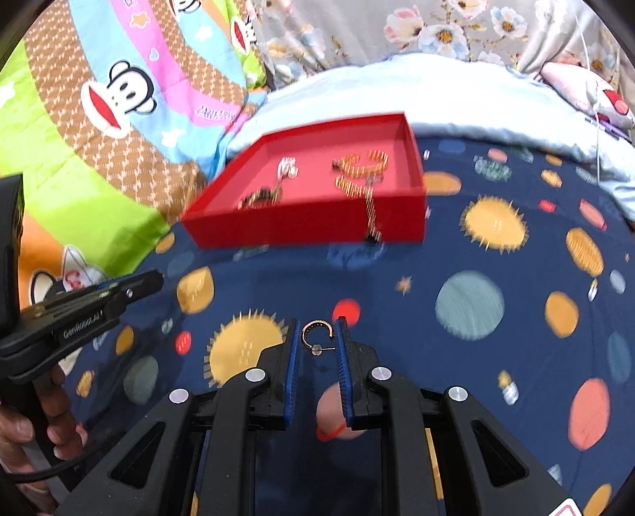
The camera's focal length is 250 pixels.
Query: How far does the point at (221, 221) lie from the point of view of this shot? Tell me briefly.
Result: Depth: 225 millimetres.
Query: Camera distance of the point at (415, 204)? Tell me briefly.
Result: Approximately 167 millimetres.
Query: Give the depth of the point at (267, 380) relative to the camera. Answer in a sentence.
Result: It's 73 millimetres away.
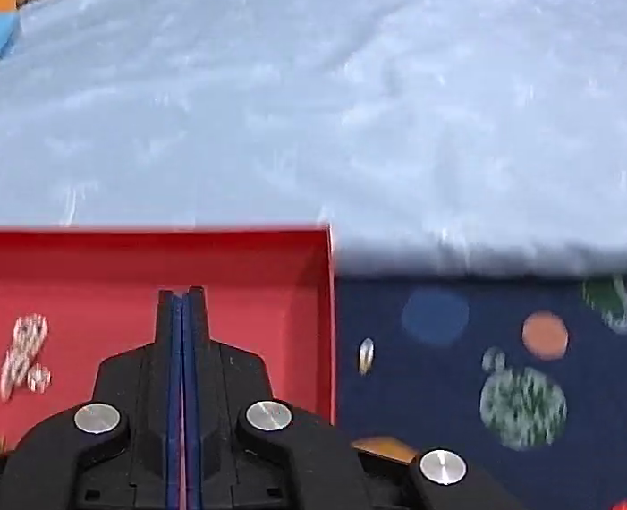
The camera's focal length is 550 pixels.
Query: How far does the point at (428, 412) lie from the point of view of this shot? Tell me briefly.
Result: Depth: 282 millimetres.
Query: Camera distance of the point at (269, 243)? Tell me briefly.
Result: Approximately 330 millimetres.
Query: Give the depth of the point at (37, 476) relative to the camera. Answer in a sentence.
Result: It's 62 millimetres away.
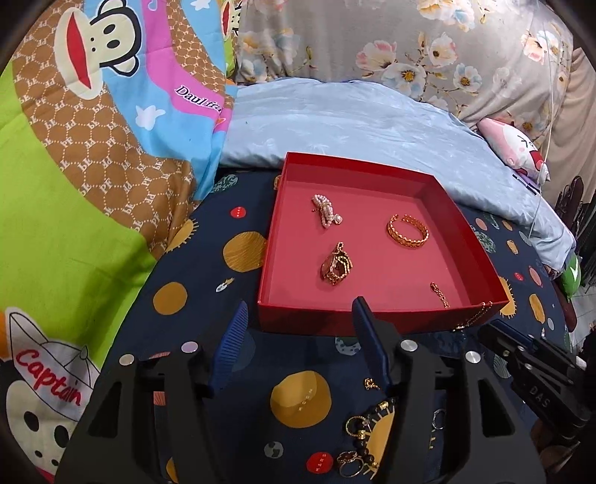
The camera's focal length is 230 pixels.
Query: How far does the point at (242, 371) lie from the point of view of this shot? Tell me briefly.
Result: Depth: 151 millimetres.
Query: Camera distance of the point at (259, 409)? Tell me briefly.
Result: Approximately 132 millimetres.
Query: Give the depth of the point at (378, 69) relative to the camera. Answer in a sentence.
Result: It's 784 millimetres away.
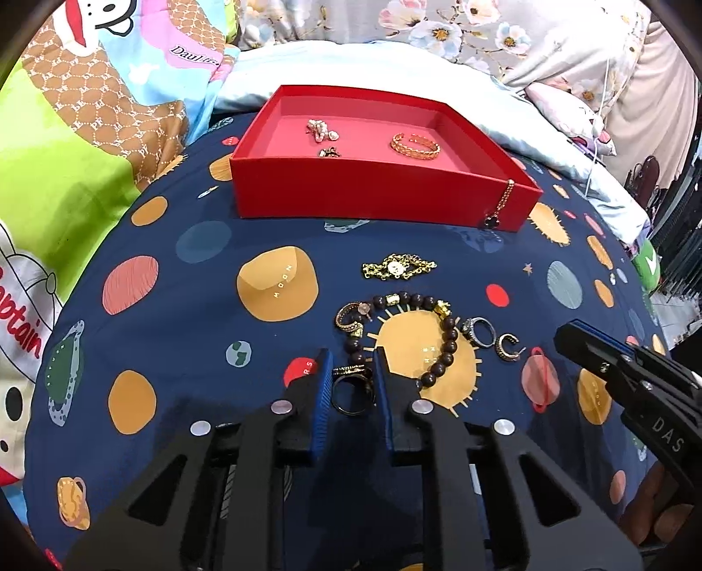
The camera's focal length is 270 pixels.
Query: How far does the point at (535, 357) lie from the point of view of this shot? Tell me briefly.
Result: Depth: 143 millimetres.
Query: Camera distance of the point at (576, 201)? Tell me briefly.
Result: Approximately 324 millimetres.
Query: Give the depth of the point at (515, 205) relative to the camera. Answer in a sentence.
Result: It's 186 millimetres away.
